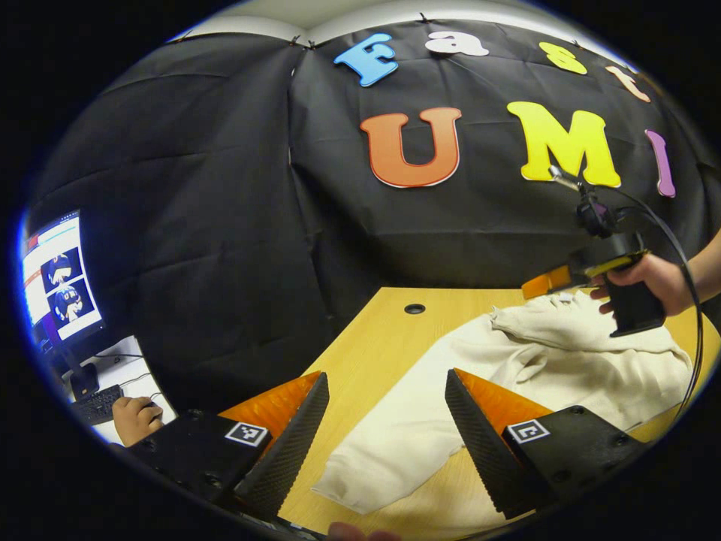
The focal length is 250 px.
[INFO] pixel column 267, row 346 depth (from camera): 70 cm
[INFO] pixel column 336, row 138 depth (from camera): 63 cm
[INFO] pixel column 457, row 220 depth (from camera): 60 cm
[INFO] pixel column 482, row 188 depth (from camera): 54 cm
[INFO] pixel column 420, row 207 depth (from camera): 63 cm
